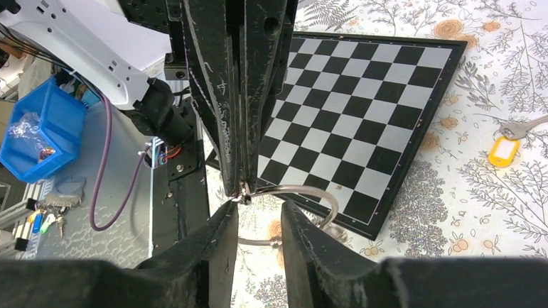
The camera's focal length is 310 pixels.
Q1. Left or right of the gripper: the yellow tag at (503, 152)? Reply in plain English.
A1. Relative to the end effector, the yellow tag at (503, 152) falls on the right.

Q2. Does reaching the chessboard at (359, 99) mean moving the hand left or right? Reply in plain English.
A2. The chessboard lies to the gripper's right.

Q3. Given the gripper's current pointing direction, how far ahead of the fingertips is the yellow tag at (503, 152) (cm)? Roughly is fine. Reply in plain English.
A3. The gripper's remaining advance to be level with the yellow tag at (503, 152) is 16 centimeters.

